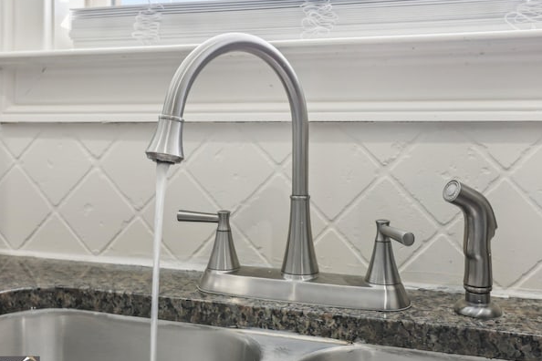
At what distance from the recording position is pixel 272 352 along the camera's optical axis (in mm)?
610

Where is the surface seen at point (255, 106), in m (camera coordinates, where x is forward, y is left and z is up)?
(0.83, 0.03, 0.12)

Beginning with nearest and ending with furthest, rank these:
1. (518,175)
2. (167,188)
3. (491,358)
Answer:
(491,358) < (518,175) < (167,188)

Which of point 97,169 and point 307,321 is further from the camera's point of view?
point 97,169

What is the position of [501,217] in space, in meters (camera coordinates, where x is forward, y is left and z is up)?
(0.74, -0.34, -0.05)

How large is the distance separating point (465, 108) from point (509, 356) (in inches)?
13.7

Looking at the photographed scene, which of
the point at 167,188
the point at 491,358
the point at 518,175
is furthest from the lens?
the point at 167,188

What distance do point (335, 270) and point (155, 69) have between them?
463 millimetres

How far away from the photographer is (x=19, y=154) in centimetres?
96

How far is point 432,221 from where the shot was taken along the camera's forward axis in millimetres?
760

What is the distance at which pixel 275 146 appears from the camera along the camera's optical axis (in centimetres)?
83

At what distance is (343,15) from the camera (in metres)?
0.85

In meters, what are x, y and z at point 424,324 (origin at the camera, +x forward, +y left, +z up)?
(0.61, -0.19, -0.18)

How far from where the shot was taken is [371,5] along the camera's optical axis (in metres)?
0.83

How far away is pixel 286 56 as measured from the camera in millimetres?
812

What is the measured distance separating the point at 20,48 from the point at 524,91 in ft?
2.89

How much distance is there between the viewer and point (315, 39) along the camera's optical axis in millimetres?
784

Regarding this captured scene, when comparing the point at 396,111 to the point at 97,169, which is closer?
the point at 396,111

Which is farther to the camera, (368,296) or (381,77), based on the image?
(381,77)

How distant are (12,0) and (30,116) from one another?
0.74 ft

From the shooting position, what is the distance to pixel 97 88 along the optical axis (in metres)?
0.92

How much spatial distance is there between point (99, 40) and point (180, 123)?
55cm

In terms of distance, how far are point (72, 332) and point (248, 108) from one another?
0.44 m
